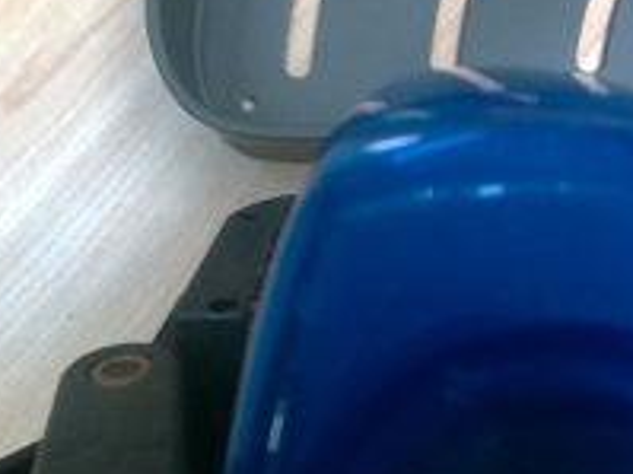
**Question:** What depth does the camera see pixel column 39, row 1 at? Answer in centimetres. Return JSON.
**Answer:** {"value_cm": 20.3}

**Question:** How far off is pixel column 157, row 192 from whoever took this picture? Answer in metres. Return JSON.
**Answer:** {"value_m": 0.198}

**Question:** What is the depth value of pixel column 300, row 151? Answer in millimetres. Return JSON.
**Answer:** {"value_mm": 188}

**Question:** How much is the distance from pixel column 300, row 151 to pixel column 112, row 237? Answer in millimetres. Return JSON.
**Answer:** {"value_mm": 59}

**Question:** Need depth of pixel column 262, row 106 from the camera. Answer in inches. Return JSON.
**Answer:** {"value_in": 7.6}

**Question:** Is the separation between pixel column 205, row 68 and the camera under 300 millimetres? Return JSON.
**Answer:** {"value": true}

